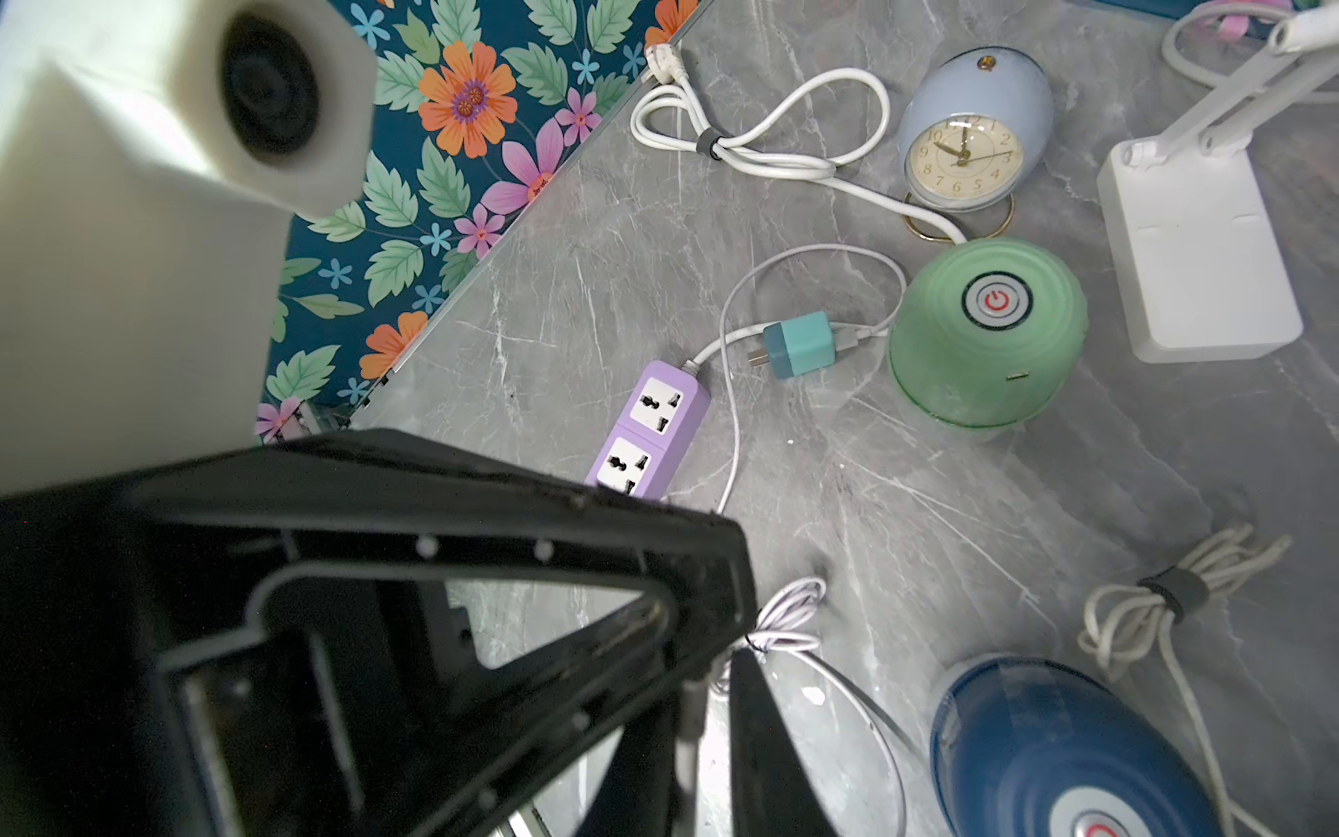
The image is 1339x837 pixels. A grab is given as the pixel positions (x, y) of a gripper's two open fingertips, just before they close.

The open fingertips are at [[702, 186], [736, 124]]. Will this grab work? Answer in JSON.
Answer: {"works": true}

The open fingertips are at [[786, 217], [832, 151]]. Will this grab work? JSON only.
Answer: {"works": false, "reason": "off_balance"}

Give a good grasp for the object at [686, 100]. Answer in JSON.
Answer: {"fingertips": [[709, 176], [732, 134]]}

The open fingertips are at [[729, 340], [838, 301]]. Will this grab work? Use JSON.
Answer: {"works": false, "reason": "slips"}

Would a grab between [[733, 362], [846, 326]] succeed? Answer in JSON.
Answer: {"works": true}

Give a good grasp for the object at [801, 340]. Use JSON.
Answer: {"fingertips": [[743, 389], [842, 322]]}

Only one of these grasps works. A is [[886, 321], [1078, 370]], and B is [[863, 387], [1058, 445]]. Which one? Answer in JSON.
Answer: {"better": "A", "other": "slips"}

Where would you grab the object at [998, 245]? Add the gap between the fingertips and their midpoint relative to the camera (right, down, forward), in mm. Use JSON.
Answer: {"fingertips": [[890, 315], [1074, 384]], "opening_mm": 90, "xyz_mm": [147, -29, 243]}

